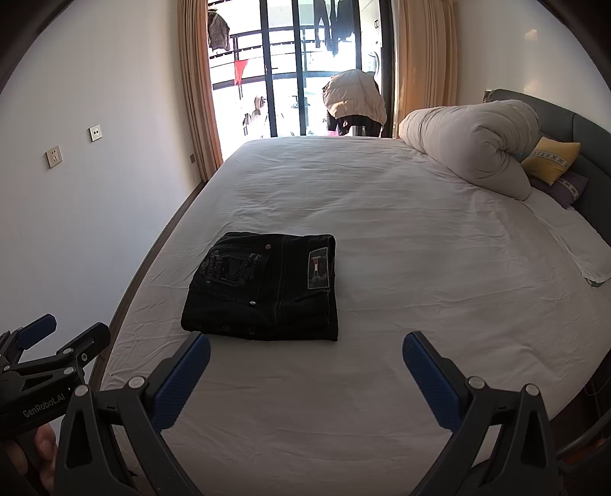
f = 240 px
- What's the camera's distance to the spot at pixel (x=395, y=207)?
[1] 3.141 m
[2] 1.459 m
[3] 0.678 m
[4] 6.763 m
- [3] 0.678 m
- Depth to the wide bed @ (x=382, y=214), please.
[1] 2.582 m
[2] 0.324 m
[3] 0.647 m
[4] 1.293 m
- [3] 0.647 m
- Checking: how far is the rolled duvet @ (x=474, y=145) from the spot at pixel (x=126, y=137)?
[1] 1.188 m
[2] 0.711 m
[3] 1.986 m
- [3] 1.986 m
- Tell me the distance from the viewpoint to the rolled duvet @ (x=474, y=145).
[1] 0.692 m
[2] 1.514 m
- [1] 0.692 m
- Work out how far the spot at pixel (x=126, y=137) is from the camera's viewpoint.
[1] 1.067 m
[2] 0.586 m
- [1] 1.067 m
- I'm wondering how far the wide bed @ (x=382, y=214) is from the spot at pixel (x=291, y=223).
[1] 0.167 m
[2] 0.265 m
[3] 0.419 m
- [2] 0.265 m
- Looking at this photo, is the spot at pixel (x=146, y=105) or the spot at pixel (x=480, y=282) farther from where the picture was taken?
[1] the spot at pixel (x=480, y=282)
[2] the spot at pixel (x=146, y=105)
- [2] the spot at pixel (x=146, y=105)
